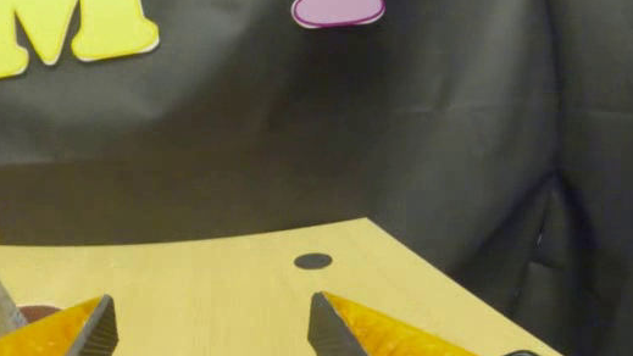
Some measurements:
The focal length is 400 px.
### For this image, determine the depth of the spot at pixel 468,326. In cm, please.
~35.1 centimetres

### What's nearer the camera in this picture, the spot at pixel 167,202 or the spot at pixel 418,285?
The spot at pixel 418,285

### Give the depth of the spot at pixel 156,100 relative to the camera. In cm, please.
~54.3 centimetres

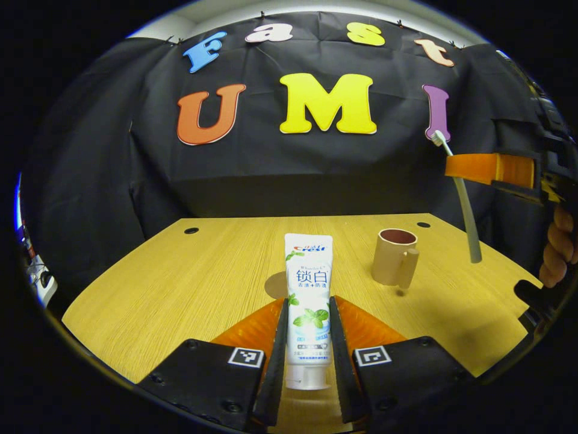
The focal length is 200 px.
### For this image, determine the depth of the spot at pixel 281,79. In cm, please.
~52.9 centimetres

### What's nearer the camera in this picture, the spot at pixel 329,339 or the spot at pixel 433,262?
The spot at pixel 329,339

### Give the depth of the spot at pixel 356,341 relative to the camera. In cm, please.
~7.4 centimetres

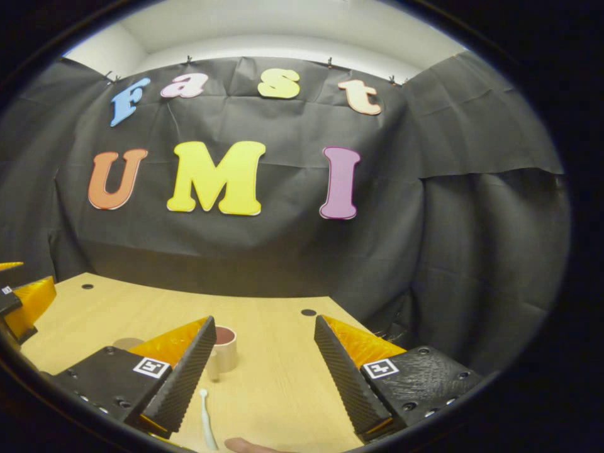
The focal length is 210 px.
### For this image, determine the depth of the spot at pixel 304,309. In cm, please.
~64.0 centimetres

### What's nearer the camera in this picture, the spot at pixel 201,185 or the spot at pixel 396,311?
The spot at pixel 201,185

### Give the depth of the spot at pixel 334,248 relative to the camera. In cm, please.
~75.8 centimetres

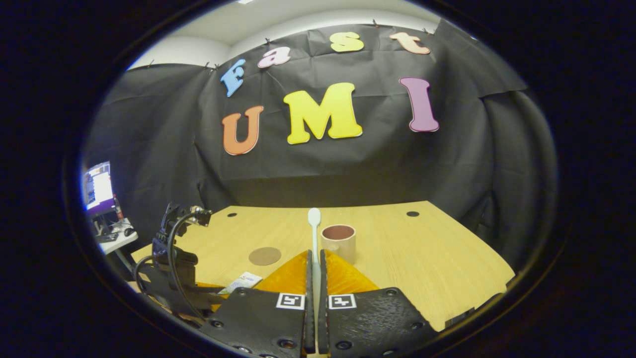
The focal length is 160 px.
### For this image, determine the depth of the spot at pixel 307,254. In cm, please.
~13.1 centimetres

### What's nearer the camera in this picture, the spot at pixel 364,149 or the spot at pixel 388,220?
The spot at pixel 388,220

### Give the depth of the spot at pixel 255,199 relative to the camera. In cm, please.
~78.1 centimetres

